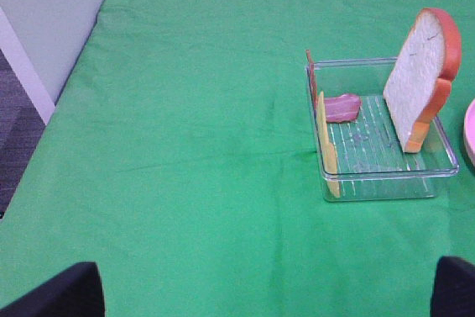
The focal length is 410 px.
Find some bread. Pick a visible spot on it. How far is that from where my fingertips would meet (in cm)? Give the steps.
Where the fingertips would meet: pixel (266, 288), depth ~ 12.1 cm
Bread: pixel (418, 84), depth ~ 44.6 cm
Forward = object depth - fingertip depth = 44.6 - 12.1 = 32.5 cm
Right of the fingertips ~ 16.2 cm
Down from the fingertips ~ -13.3 cm
Distance = sqrt(forward**2 + right**2 + down**2) = sqrt(32.5**2 + 16.2**2 + (-13.3)**2) = 38.7 cm
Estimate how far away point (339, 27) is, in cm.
65.8
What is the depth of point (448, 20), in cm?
41.0
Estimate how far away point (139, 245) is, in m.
0.413
